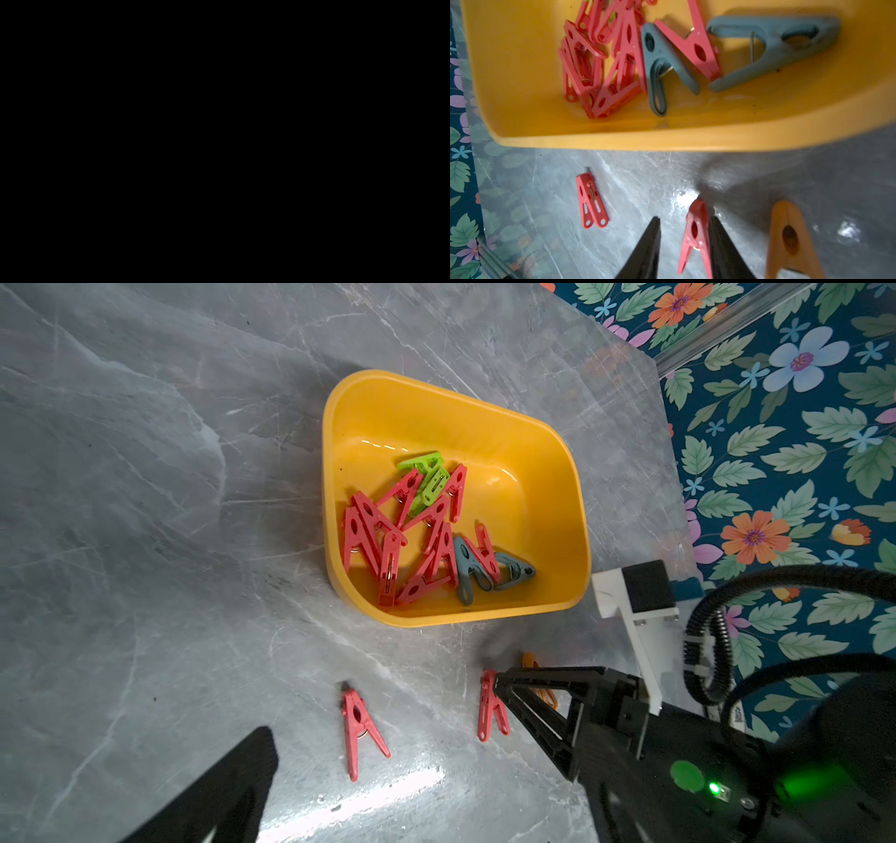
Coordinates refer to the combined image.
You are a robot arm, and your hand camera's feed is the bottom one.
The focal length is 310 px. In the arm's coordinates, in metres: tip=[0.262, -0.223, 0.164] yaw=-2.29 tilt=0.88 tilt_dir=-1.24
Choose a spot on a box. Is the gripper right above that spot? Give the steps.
Box: at (437, 396)
Where the gripper would land: (324, 692)
Gap right in the image ~ 0.050 m
Gap up in the image ~ 0.201 m
Image right, in the arm's axes = (cos(yaw), sin(yaw)) = (cos(-2.29), sin(-2.29)) = (-0.659, -0.752)
Image up, in the arm's axes = (-sin(yaw), cos(yaw)) = (0.752, -0.659)
Move = gap right * image right + gap up * image up = 0.050 * (-0.659, -0.752) + 0.201 * (0.752, -0.659) = (0.118, -0.170) m
Target = tip + move = (0.262, -0.223) + (0.118, -0.170) = (0.380, -0.393) m
Length of the move = sqrt(0.118**2 + (-0.170)**2) = 0.207 m
Lined up (within 0.02 m)? 0.207 >= 0.02, so no
